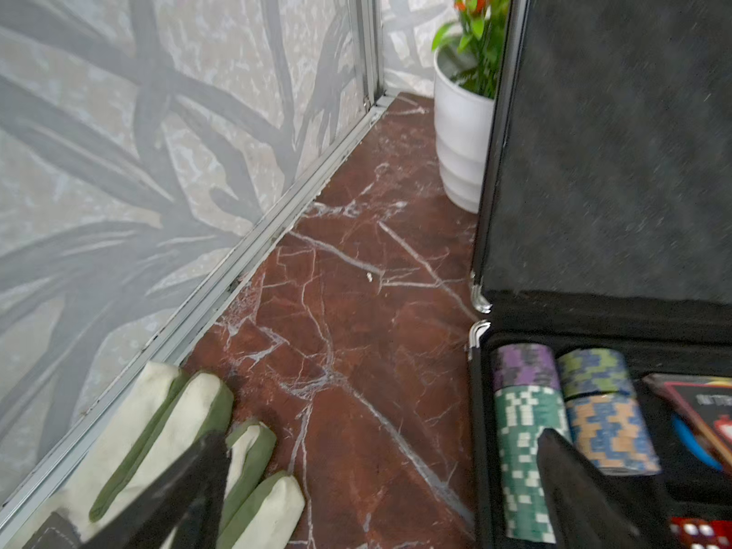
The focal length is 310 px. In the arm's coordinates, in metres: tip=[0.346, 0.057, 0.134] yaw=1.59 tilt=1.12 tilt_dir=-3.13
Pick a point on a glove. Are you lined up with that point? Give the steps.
Glove: pixel (147, 424)
Where the gripper would land if lowered straight down: (397, 484)
Gap right in the picture ≈ -0.158 m
Gap up in the picture ≈ 0.029 m
Picture right, in the arm's axes = (cos(yaw), sin(yaw)) = (cos(1.59), sin(1.59)) = (-0.019, 1.000)
Picture up, in the arm's axes = (-sin(yaw), cos(yaw)) = (-1.000, -0.019)
Move = gap right × picture right + gap up × picture up = -0.158 × (-0.019, 1.000) + 0.029 × (-1.000, -0.019) = (-0.026, -0.159) m
Goal = tip + move = (0.346, 0.057) + (-0.026, -0.159) = (0.320, -0.102) m
Distance to move = √((-0.026)² + (-0.159)²) = 0.161 m
Lined up (within 0.02 m)? 0.161 ≥ 0.02, so no
